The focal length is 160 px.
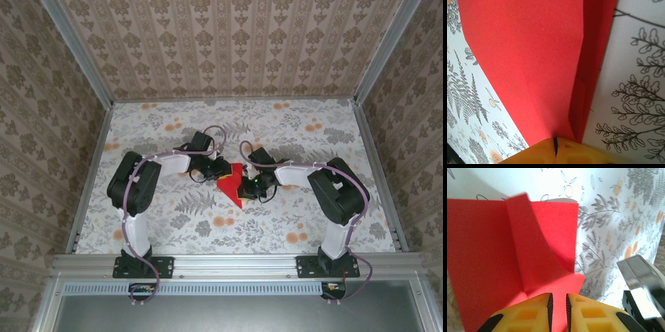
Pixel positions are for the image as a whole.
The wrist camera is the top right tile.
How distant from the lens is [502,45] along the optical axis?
8.8 cm

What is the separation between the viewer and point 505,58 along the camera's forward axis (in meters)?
0.091

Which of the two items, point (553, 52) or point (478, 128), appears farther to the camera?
point (478, 128)

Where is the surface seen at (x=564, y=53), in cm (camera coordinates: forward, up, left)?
(6.6, 1.2, -0.3)

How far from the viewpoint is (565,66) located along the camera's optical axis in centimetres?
6.8

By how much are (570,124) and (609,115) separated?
22 mm

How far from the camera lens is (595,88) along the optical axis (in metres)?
0.065

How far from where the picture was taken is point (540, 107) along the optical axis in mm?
88

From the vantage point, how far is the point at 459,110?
7.58 inches

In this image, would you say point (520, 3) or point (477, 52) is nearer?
point (520, 3)

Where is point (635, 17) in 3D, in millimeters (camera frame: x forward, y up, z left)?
(48, 19, -24)

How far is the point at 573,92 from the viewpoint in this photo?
0.071 metres

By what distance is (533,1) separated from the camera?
6.6cm

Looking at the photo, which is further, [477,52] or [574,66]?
[477,52]

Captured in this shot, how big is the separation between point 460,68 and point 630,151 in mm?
148

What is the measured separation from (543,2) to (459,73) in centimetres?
12.6

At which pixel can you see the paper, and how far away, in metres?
(533, 57), 0.078 metres
